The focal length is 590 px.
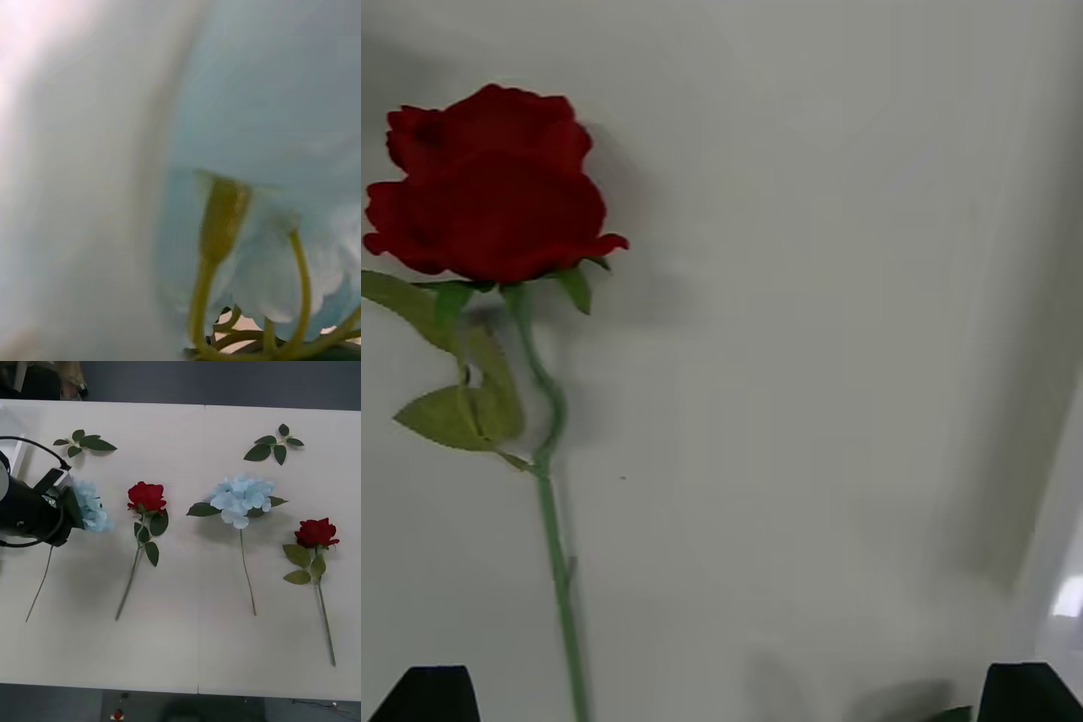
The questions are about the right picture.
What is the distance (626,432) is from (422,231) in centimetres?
11.2

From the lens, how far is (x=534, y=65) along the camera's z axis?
0.785 feet

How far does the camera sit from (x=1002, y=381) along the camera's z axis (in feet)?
0.752

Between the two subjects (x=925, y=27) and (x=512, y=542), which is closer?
(x=925, y=27)

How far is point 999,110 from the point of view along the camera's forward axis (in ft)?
0.706

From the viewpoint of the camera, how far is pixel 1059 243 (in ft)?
0.717

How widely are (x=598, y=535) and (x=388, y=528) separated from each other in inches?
4.34

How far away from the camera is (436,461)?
275 millimetres

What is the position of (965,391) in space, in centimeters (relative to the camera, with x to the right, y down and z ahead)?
(9.6, 1.2, 23.2)

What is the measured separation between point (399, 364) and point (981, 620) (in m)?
0.282

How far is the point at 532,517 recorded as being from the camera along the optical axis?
0.272m

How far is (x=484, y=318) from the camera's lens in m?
0.259

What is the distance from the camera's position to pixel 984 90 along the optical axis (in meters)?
0.215

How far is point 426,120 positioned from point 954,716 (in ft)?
1.013

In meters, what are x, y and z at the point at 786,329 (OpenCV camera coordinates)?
(0.026, -0.013, 0.239)

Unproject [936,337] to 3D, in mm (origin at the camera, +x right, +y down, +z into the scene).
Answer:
(83, -9, 231)

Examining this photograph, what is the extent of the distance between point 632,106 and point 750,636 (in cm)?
23.3

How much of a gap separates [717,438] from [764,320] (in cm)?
5.4

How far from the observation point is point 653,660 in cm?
27.4
